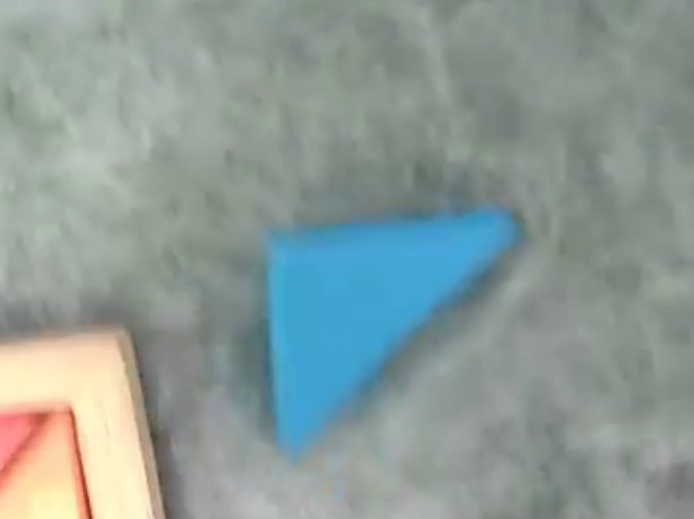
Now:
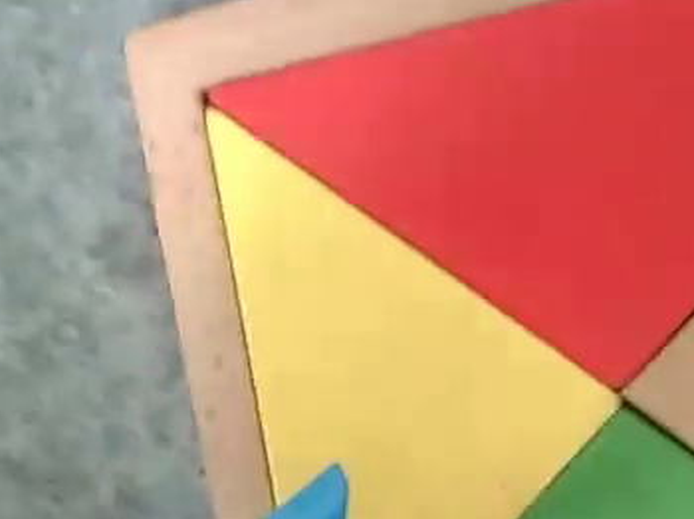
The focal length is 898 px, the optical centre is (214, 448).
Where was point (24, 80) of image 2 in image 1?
out of view
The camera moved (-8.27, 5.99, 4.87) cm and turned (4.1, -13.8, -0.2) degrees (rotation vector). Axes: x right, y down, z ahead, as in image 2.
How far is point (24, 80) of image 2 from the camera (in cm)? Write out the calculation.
Same point in image 1: out of view, so can't triangulate
Estimated depth ≈ 16.3 cm
